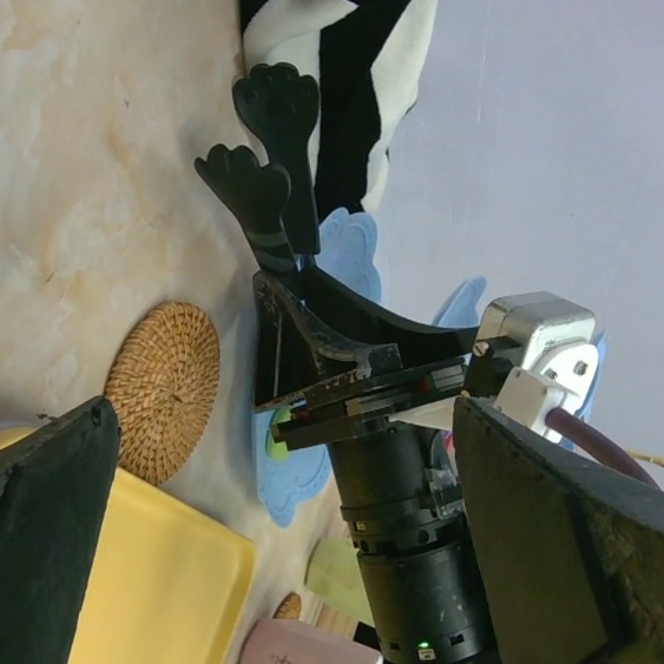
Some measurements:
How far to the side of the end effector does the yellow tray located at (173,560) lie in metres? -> Left 0.063 m
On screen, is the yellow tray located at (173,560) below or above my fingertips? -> Below
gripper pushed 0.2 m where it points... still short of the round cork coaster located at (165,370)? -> No
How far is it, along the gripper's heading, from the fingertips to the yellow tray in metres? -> 0.039 m
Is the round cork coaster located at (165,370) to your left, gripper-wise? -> Yes
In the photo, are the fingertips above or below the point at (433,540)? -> Above
